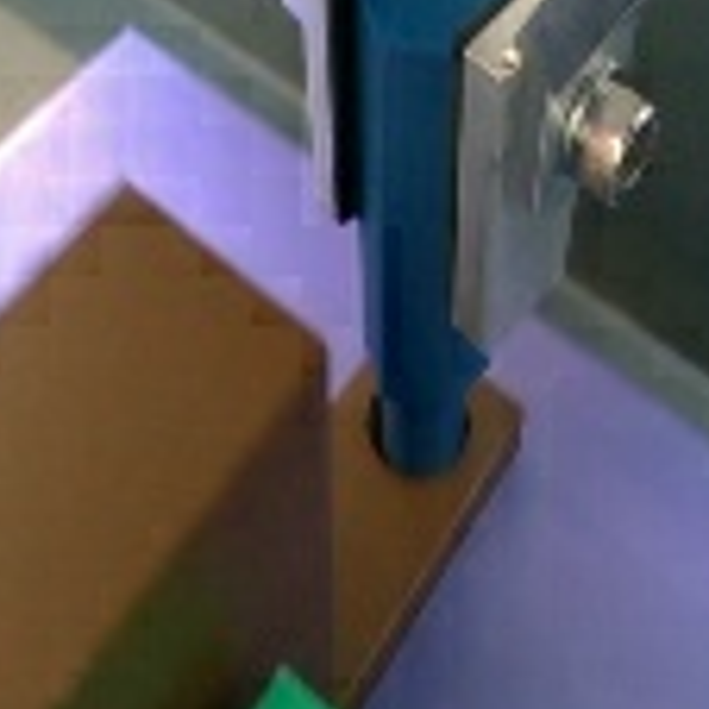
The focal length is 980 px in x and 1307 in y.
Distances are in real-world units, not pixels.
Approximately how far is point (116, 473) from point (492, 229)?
0.191ft

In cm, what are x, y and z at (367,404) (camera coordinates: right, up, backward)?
(0.3, -0.7, -18.7)

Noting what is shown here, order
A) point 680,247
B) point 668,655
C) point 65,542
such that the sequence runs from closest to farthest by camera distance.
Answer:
1. point 65,542
2. point 668,655
3. point 680,247

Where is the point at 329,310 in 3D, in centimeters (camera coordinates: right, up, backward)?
(-0.5, 0.7, -21.0)

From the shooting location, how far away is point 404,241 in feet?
0.47

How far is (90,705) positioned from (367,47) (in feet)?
0.24

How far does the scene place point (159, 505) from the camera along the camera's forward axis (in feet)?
0.30

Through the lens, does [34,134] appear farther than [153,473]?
Yes

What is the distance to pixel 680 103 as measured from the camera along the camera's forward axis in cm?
25.4

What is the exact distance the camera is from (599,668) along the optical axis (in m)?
0.17

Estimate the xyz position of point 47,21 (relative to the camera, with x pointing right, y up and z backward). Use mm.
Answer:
(-105, 85, -343)

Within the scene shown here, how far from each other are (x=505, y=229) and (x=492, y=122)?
0.63 inches

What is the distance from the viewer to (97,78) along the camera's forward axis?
0.24 metres

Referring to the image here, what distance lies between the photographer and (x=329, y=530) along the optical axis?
121 mm

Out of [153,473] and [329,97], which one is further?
[329,97]

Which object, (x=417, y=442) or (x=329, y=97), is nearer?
(x=329, y=97)

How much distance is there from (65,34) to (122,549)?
10.92 inches

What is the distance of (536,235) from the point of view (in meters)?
0.14

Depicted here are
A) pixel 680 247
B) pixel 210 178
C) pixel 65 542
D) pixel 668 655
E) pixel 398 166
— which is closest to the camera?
pixel 65 542

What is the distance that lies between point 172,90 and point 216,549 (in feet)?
0.53

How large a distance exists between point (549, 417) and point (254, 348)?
107 mm

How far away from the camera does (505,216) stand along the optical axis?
129mm

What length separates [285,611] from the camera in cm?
11.8
